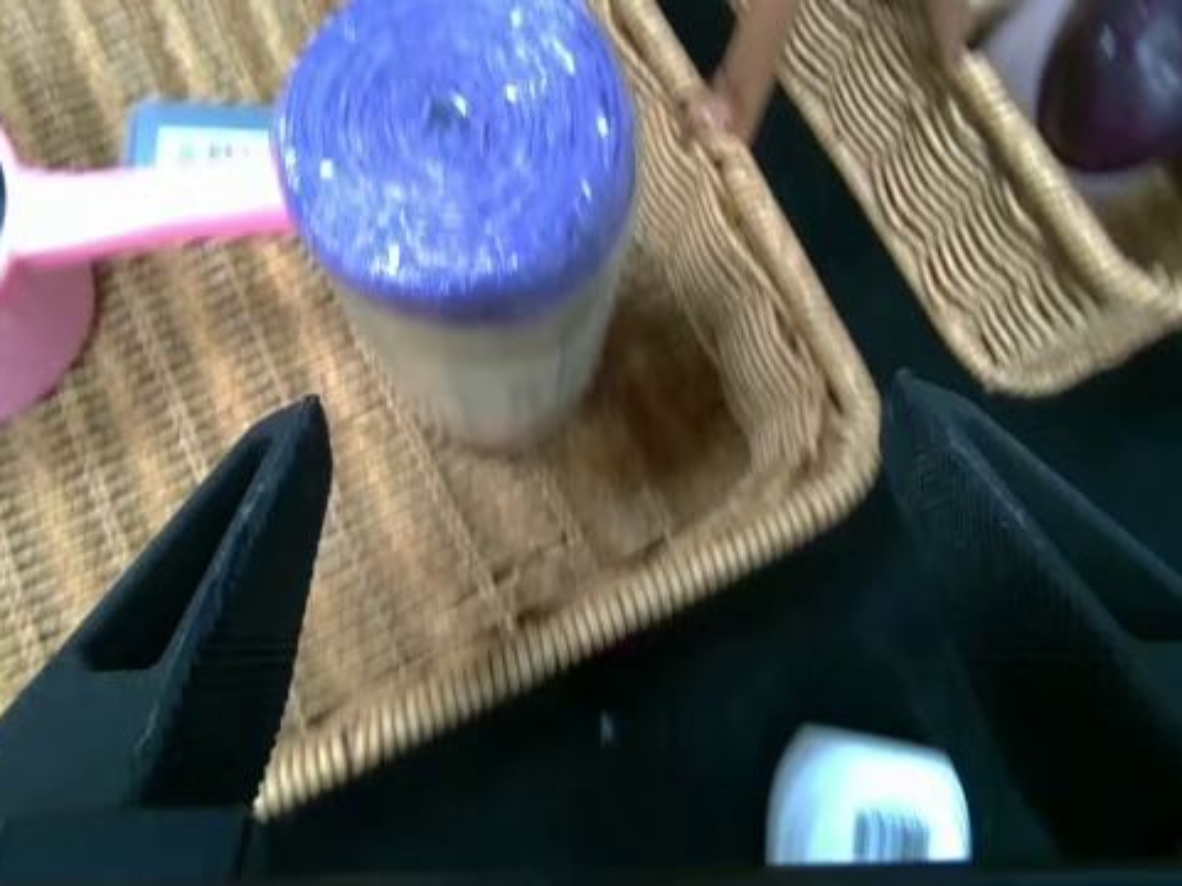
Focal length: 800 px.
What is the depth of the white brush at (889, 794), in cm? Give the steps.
Physical size ≈ 4.7 cm
Edge pixels: (769, 794), (964, 794)
Apparent size = 964 - 769 = 195 px
Distance from the camera = focal length · physical size / apparent size = 800 · 4.7 / 195 = 19.3 cm
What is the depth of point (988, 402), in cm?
24.6
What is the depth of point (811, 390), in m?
0.19
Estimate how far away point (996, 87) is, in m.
0.19
